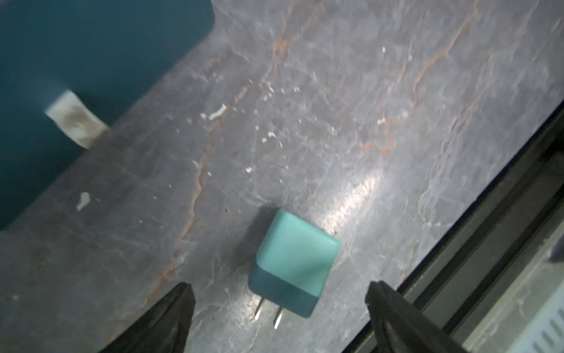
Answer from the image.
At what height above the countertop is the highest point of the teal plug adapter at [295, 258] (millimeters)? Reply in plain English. Measured up from the countertop, the highest point of the teal plug adapter at [295, 258] is at 27 mm.
